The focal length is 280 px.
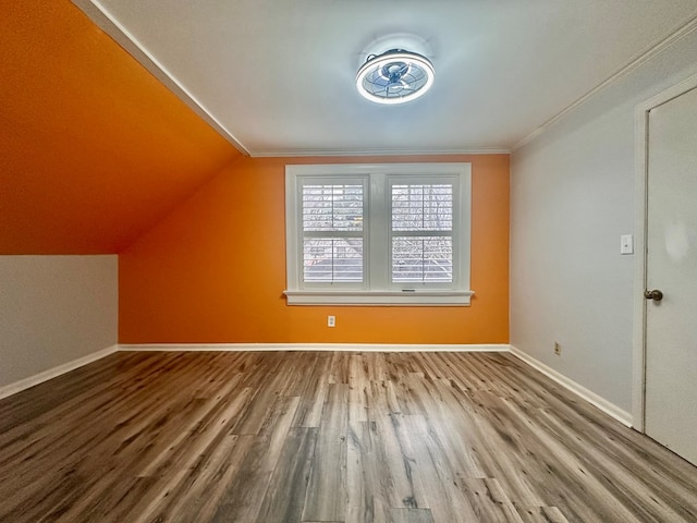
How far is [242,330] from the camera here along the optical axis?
10.9 ft

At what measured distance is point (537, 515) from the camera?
1.20m

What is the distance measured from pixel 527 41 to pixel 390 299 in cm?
245

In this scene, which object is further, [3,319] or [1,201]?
[3,319]

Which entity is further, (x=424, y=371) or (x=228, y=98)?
(x=424, y=371)

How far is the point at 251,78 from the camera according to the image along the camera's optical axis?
1.88 metres

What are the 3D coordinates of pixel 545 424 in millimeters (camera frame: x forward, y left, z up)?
(1854, -1316, -1090)

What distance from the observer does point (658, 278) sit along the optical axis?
1672 mm

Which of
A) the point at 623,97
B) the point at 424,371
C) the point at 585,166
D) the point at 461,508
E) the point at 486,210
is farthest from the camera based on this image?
the point at 486,210

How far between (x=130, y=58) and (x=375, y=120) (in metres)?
1.75

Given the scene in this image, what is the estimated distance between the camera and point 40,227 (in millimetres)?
2205

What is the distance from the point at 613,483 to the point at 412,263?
2.28m

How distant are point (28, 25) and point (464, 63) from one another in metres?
2.23

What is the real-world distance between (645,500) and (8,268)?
14.6 ft

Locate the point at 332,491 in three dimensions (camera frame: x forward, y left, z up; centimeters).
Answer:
(133, 8, -110)

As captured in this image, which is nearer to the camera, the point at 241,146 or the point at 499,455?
the point at 499,455

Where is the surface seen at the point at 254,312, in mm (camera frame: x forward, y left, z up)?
(3314, 1128, -606)

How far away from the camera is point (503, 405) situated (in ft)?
6.82

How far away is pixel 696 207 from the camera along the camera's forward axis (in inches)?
58.4

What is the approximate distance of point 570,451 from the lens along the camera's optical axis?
1598 mm

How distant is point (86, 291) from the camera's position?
295 cm

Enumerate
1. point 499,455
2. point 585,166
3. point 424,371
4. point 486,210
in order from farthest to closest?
point 486,210
point 424,371
point 585,166
point 499,455

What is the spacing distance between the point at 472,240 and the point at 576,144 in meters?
1.28
